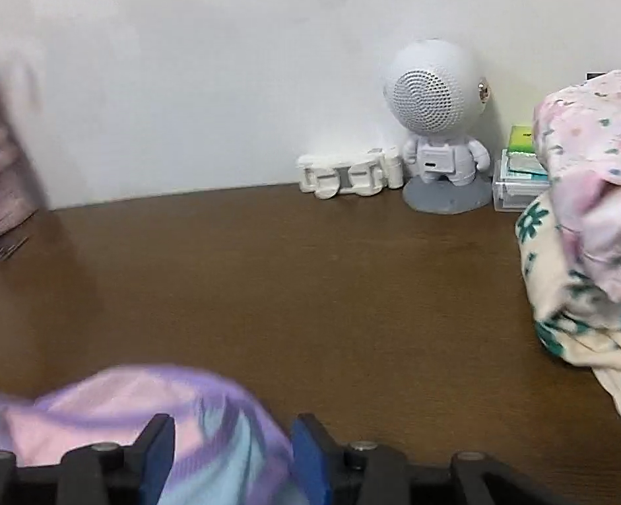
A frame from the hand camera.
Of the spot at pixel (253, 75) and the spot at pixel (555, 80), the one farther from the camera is the spot at pixel (253, 75).
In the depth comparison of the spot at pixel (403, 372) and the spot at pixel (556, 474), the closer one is the spot at pixel (556, 474).
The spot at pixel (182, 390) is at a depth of 0.277 metres.
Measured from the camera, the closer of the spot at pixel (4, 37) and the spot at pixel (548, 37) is the spot at pixel (548, 37).
